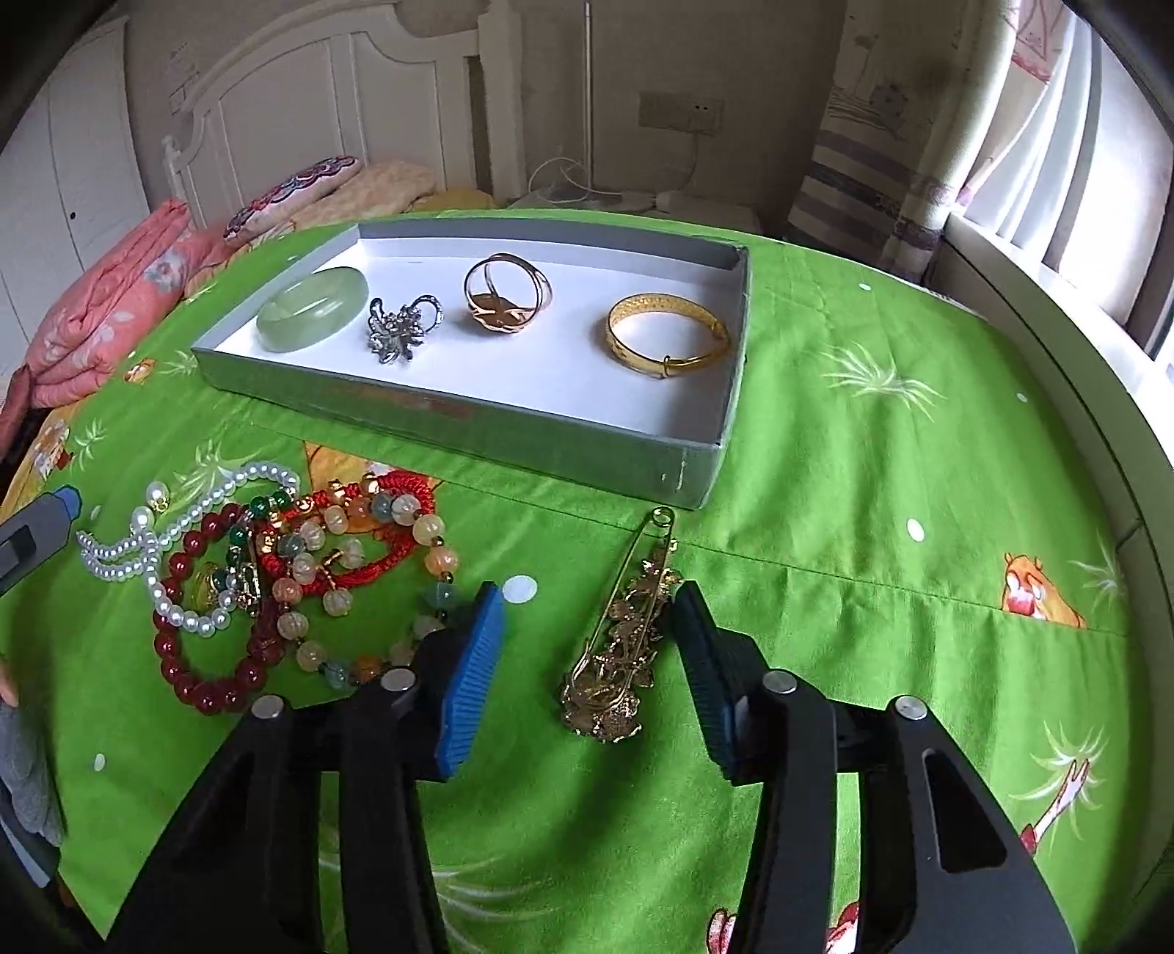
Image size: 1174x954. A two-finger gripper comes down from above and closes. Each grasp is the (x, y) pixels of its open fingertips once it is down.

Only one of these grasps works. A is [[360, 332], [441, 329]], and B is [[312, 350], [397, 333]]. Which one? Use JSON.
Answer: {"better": "A", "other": "finger_hits_object"}

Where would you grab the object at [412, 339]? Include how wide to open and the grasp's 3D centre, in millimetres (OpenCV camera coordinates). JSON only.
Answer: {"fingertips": [[362, 338], [438, 324]], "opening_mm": 44, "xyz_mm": [-100, -80, 210]}

